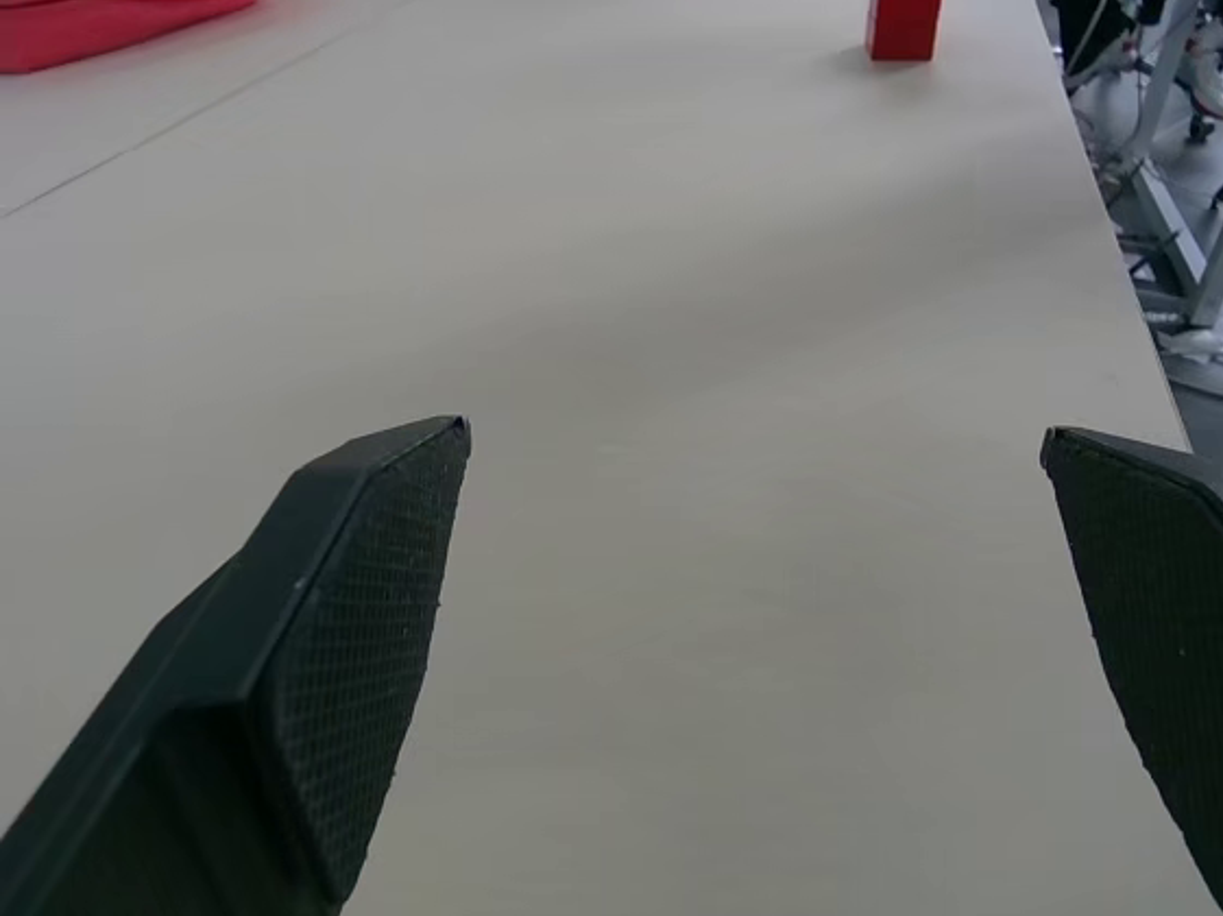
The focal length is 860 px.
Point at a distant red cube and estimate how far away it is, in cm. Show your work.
Location: (905, 11)
Endpoints: (871, 6), (938, 14)
Span in pixels = √((938 − 871)² + (14 − 6)²) = 67 px
Physical span ≈ 3.6 cm
Distance = focal length × physical span / span in pixels = 860 × 3.6 / 67 = 46.2 cm
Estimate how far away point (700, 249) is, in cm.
29.6
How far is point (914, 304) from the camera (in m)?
0.265
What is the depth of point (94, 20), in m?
0.514
